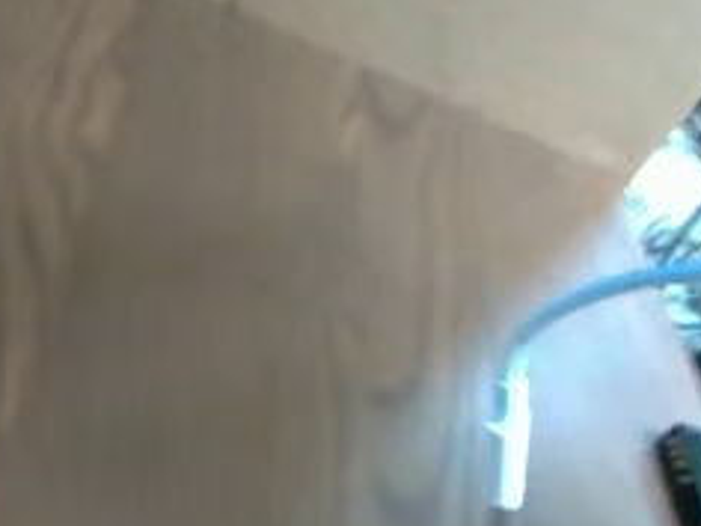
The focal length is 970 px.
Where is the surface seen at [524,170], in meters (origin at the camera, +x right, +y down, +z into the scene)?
(0.146, -0.079, 0.850)

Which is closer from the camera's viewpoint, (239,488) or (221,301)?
(239,488)

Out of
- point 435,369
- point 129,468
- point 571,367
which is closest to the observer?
point 129,468

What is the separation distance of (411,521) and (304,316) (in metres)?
0.138

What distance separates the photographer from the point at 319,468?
479mm

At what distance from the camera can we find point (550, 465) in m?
0.570

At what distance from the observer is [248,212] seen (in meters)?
0.613

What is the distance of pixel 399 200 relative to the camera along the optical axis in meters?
0.712

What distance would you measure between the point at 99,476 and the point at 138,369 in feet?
0.230

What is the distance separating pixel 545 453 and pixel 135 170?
298 millimetres

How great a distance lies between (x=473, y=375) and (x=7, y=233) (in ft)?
0.943

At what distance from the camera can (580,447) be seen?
23.41 inches

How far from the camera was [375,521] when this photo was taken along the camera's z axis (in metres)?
0.471

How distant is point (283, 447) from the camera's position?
478 millimetres

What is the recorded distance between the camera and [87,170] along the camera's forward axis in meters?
0.566

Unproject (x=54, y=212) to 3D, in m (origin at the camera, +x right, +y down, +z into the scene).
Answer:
(-0.165, -0.028, 0.526)

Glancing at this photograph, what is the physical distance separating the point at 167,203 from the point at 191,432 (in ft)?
0.570

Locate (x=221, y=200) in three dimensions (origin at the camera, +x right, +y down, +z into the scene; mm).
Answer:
(-83, -39, 607)

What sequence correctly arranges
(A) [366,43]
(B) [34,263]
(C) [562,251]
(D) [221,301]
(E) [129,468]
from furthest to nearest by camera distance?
(A) [366,43], (C) [562,251], (D) [221,301], (B) [34,263], (E) [129,468]

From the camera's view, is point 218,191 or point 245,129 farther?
point 245,129

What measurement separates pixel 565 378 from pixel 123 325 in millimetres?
302

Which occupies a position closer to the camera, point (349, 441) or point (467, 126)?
point (349, 441)

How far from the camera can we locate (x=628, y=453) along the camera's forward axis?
61.3 centimetres
